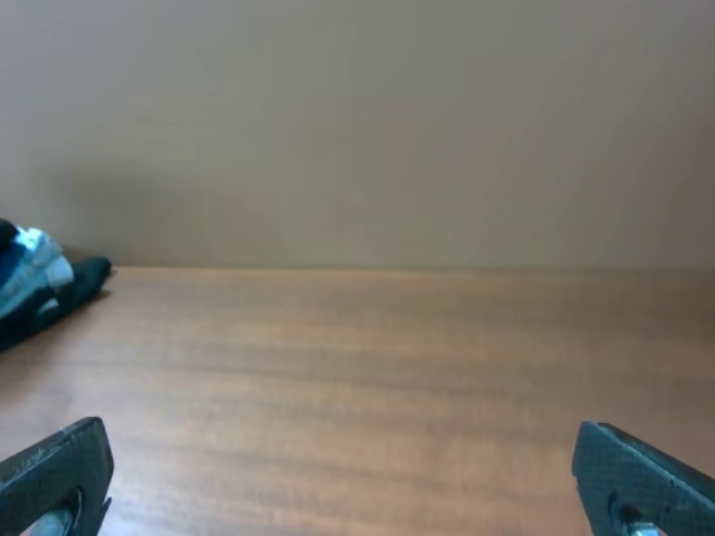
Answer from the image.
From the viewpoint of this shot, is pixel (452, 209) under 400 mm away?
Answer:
no
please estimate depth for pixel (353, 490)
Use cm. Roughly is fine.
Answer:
around 36 cm
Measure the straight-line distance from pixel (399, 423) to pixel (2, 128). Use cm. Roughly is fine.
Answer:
around 68 cm
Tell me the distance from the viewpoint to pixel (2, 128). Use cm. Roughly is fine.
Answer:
around 67 cm
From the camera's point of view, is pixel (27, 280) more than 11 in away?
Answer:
yes
